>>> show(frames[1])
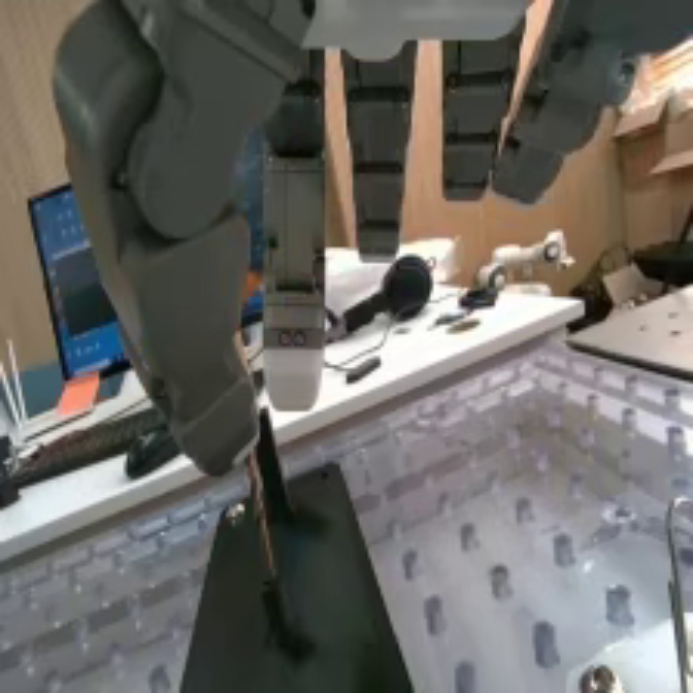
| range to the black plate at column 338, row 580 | 6.2 inches |
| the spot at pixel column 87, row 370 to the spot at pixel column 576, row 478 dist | 38.2 inches |
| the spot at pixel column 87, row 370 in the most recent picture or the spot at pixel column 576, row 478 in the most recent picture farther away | the spot at pixel column 87, row 370 in the most recent picture |
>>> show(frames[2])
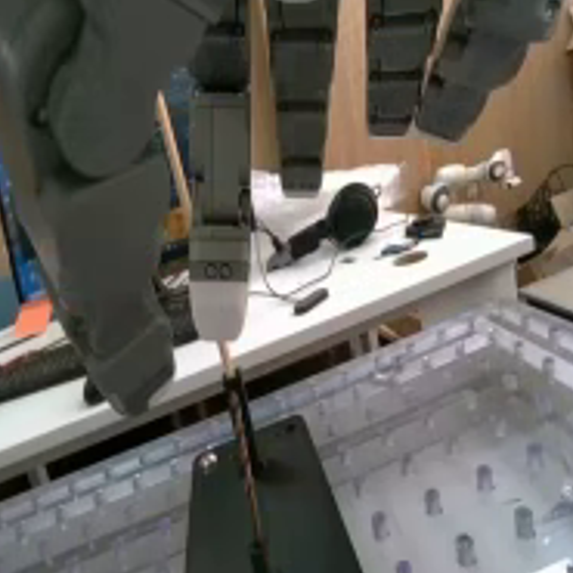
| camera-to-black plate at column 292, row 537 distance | 7.0 inches |
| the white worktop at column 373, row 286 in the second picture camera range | 26.1 inches |
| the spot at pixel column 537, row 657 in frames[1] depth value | 4.6 inches |
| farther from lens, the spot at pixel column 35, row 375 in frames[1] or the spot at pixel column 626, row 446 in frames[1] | the spot at pixel column 35, row 375 in frames[1] |
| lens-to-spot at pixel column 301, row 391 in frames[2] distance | 11.9 inches |
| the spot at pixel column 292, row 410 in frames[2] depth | 11.2 inches |
